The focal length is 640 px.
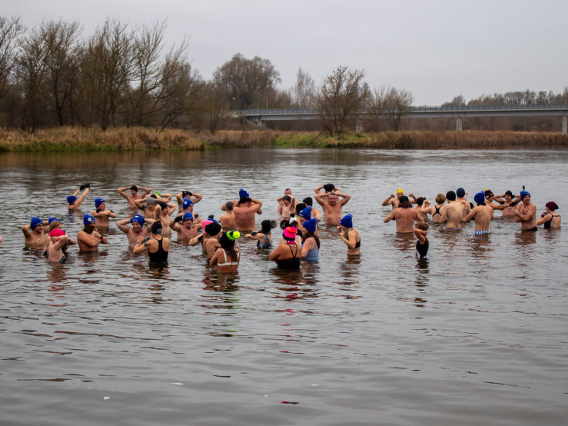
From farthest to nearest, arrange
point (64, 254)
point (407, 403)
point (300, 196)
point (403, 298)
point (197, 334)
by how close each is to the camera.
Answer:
1. point (300, 196)
2. point (64, 254)
3. point (403, 298)
4. point (197, 334)
5. point (407, 403)

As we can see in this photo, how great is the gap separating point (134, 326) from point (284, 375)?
2.50 m

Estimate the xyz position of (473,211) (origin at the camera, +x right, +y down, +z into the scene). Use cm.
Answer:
(464, -5, 1585)

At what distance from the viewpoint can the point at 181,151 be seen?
192ft

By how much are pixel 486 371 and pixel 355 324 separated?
2043 mm

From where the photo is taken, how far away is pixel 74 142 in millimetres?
52407

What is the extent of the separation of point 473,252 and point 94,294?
7963 millimetres

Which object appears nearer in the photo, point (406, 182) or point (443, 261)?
point (443, 261)

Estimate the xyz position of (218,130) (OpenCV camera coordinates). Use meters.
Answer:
(-7.60, -9.60, 73.86)

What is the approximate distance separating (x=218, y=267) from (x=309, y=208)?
10.2ft

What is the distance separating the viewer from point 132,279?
35.8 feet

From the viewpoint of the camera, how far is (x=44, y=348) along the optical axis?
7.33 metres

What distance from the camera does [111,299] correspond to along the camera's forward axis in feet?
31.4

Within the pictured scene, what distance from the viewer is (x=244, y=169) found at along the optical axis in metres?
37.4

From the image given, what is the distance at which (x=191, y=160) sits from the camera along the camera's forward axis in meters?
45.7

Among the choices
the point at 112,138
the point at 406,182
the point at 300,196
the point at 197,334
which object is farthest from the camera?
the point at 112,138

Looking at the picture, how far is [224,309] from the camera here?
29.9ft

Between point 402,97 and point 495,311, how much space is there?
7139cm

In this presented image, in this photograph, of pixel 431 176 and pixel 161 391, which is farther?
pixel 431 176

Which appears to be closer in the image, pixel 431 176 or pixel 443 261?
pixel 443 261

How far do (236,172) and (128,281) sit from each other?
24.4 metres

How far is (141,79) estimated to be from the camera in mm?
59325

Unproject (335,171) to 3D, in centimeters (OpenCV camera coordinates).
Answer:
(297, -242, 3698)
